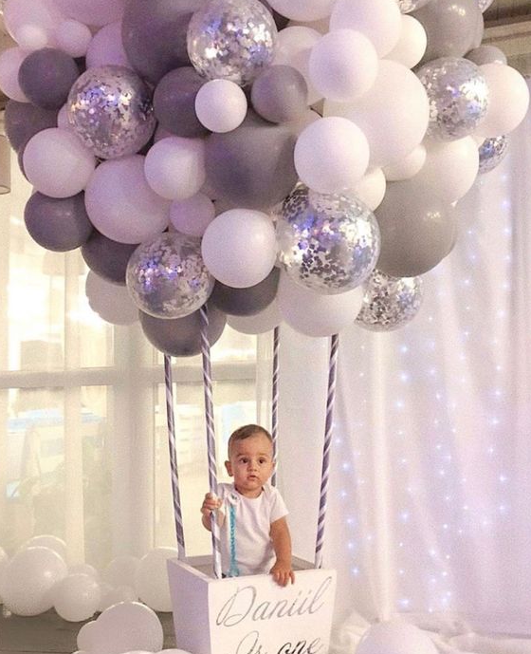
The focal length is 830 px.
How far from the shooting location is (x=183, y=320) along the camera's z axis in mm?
2220

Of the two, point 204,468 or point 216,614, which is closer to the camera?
point 216,614

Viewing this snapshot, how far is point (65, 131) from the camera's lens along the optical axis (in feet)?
6.82

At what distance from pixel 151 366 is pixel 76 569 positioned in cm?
89

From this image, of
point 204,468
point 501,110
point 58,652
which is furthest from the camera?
point 204,468

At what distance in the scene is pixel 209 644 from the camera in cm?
213

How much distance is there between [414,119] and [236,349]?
75.6 inches

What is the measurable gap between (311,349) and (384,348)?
0.29m

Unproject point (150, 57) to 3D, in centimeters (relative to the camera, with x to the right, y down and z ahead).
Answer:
(-27, -62, 191)

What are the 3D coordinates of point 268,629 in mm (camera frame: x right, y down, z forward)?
(9, 794, 2218)

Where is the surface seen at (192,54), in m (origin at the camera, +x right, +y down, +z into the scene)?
(-0.16, -0.60, 1.81)

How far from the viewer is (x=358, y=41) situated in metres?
1.73

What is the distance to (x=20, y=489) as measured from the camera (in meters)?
3.88

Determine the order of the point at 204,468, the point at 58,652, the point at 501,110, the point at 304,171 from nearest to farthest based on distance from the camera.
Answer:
the point at 304,171 → the point at 501,110 → the point at 58,652 → the point at 204,468

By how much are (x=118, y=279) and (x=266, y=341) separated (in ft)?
4.02

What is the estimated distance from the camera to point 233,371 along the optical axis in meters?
3.60

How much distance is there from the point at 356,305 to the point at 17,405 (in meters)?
2.32

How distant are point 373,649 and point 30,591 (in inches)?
63.0

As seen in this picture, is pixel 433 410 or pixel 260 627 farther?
pixel 433 410

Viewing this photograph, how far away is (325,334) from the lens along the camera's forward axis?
211 centimetres

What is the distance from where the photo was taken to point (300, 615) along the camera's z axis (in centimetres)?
226

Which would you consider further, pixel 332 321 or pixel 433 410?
pixel 433 410

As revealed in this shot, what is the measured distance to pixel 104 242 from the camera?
7.16 ft
